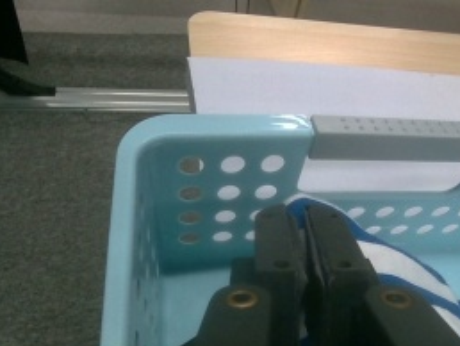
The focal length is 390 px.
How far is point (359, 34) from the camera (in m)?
0.375
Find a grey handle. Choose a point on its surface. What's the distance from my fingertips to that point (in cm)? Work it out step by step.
Where the fingertips would meet: at (291, 239), depth ≈ 11.4 cm
Grey handle: at (402, 140), depth ≈ 14.8 cm
Forward = object depth - fingertip depth = 14.8 - 11.4 = 3.4 cm
Right of the fingertips ≈ 4.5 cm
Down from the fingertips ≈ -3.6 cm
Distance = √(forward² + right² + down²) = √(3.4² + 4.5² + (-3.6)²) = 6.7 cm
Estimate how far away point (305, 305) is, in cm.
9.0
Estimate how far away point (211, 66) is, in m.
0.277
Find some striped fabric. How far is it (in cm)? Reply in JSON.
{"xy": [405, 271], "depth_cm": 11.1}
